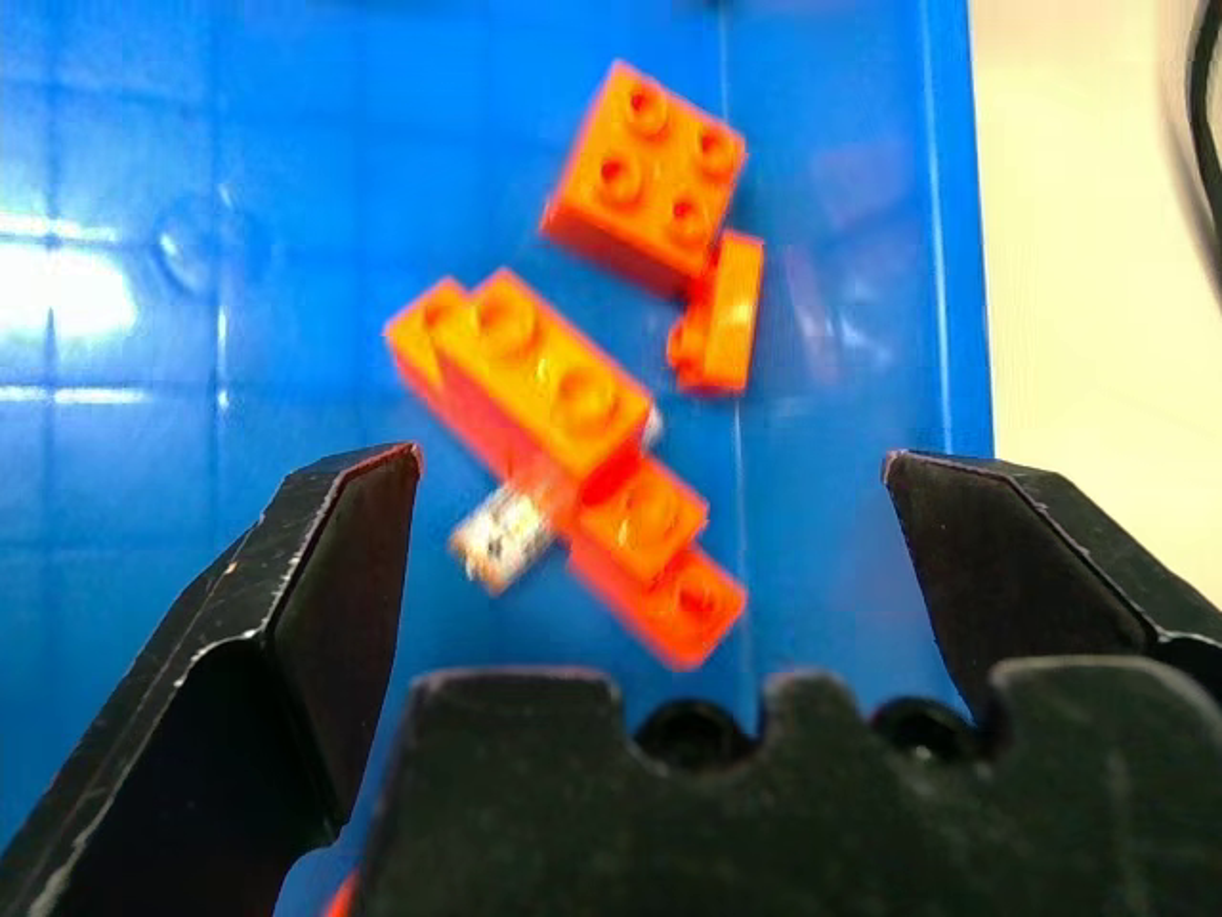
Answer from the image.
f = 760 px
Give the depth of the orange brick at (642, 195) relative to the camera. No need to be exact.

The orange brick at (642, 195) sits about 14 centimetres away.

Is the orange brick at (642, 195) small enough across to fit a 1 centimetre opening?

No

